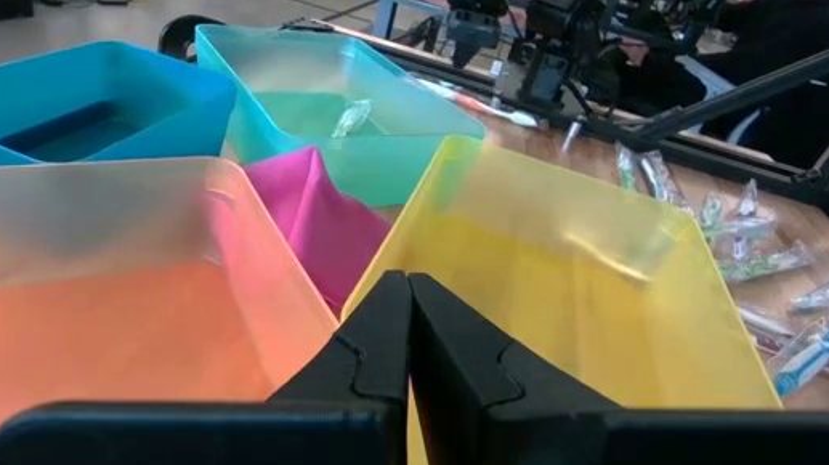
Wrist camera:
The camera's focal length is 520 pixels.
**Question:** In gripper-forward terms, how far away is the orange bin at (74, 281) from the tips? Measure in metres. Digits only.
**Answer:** 0.185

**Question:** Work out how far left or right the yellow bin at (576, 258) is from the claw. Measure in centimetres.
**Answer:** 18.5 to the right

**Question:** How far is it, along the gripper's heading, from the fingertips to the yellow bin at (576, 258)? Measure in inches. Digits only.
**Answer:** 12.9

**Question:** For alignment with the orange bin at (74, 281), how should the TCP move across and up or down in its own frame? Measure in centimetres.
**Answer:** 18.3 to the left, 9.0 down

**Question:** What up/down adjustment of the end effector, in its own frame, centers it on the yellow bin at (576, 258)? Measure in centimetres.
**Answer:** 14.1 down

